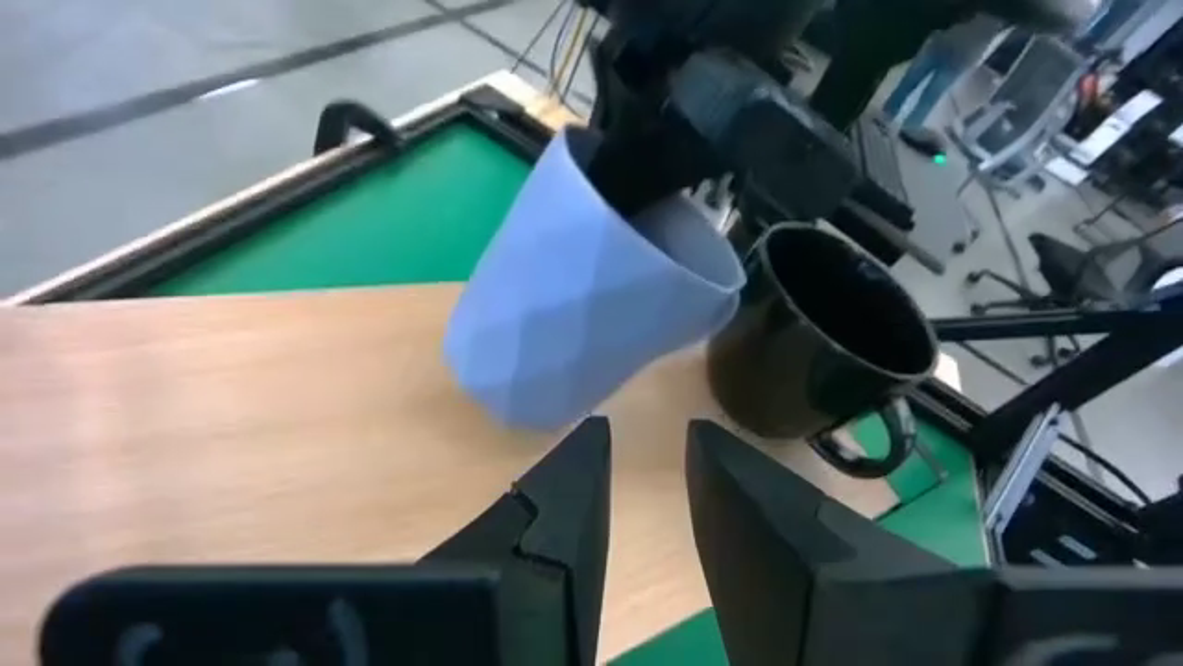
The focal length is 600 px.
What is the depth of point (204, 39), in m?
1.966
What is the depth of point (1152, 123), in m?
3.159
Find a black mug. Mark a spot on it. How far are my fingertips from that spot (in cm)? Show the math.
Where the fingertips would meet: at (652, 443), depth: about 11.0 cm
Black mug: at (823, 348), depth: about 28.1 cm
Forward = object depth - fingertip depth = 28.1 - 11.0 = 17.1 cm
Right of the fingertips: about 9.7 cm
Down from the fingertips: about -1.4 cm
Distance = sqrt(forward^2 + right^2 + down^2) = sqrt(17.1^2 + 9.7^2 + (-1.4)^2) = 19.7 cm
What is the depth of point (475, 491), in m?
0.249
